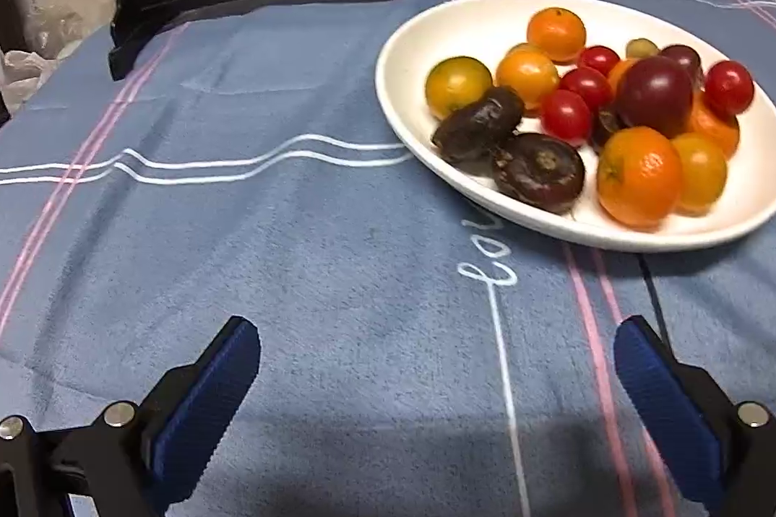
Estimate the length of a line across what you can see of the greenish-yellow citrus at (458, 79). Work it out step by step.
Actual size: about 3.6 cm
Opposite edges: (425, 98), (485, 66)
Apparent size = sqrt((485 - 425)^2 + (98 - 66)^2) = 68 px
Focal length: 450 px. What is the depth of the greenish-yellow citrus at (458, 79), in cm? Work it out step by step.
Distance from the camera = focal length * actual size / apparent size = 450 * 3.6 / 68 = 23.8 cm
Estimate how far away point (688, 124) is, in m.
0.204
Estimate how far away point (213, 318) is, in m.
0.168
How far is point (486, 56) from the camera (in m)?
0.299
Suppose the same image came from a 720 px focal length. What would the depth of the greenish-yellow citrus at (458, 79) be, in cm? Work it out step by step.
Distance from the camera = focal length * actual size / apparent size = 720 * 3.6 / 68 = 38.1 cm
